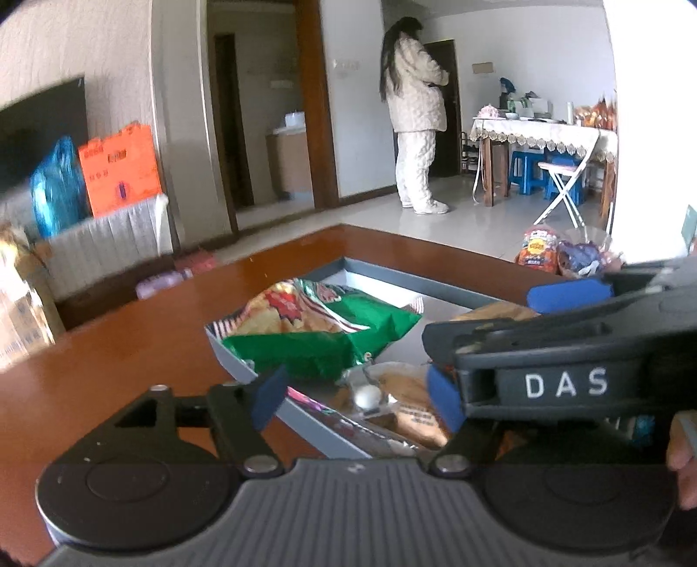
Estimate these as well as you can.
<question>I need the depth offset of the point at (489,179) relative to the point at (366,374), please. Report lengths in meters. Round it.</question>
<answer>2.3</answer>
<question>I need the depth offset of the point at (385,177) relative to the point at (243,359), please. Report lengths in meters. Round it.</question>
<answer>3.0</answer>
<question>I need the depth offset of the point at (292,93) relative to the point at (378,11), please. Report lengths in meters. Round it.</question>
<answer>1.0</answer>
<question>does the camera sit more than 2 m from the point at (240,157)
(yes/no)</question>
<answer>Yes.</answer>
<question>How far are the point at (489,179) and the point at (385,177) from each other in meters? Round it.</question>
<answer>1.1</answer>
